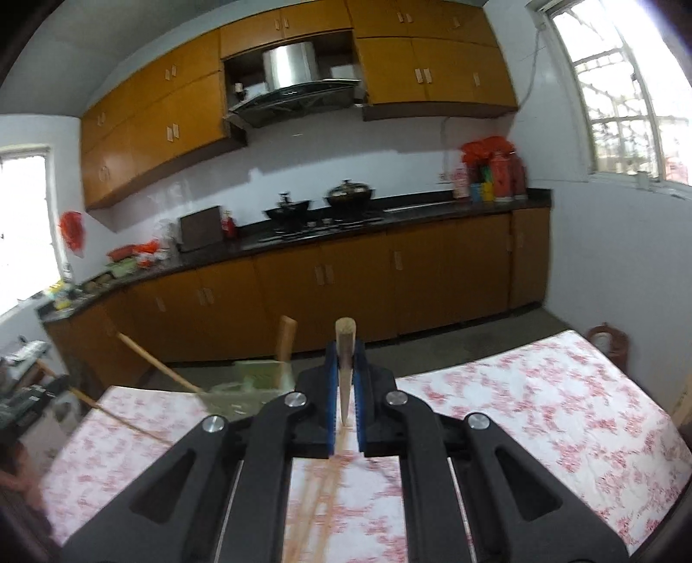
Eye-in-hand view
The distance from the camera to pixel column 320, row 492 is 27 cm.
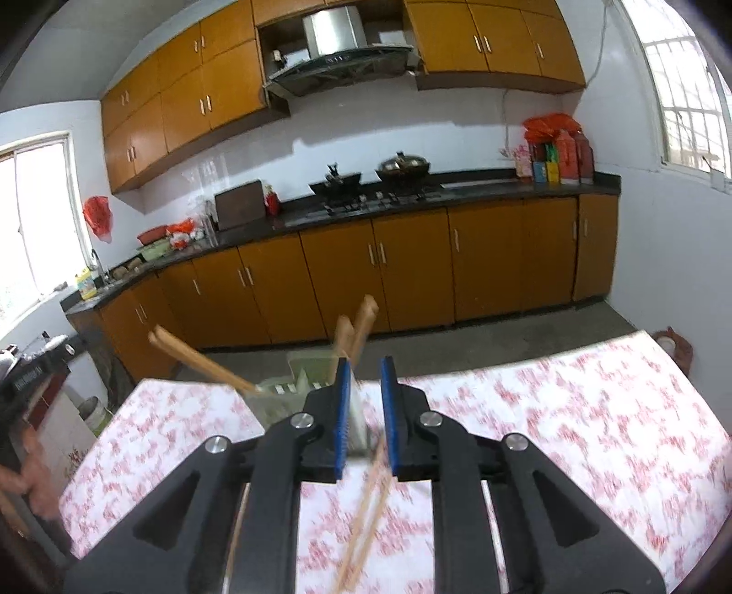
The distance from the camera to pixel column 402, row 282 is 148 cm.
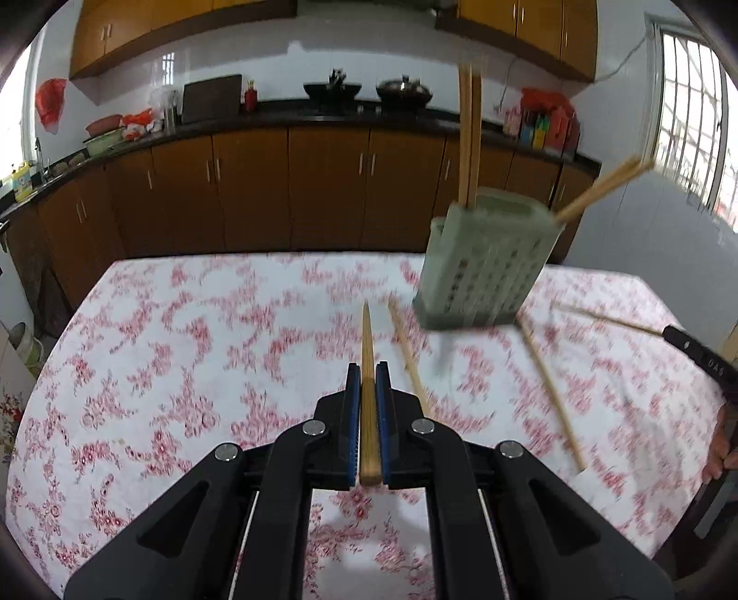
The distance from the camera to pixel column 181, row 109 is 125 cm.
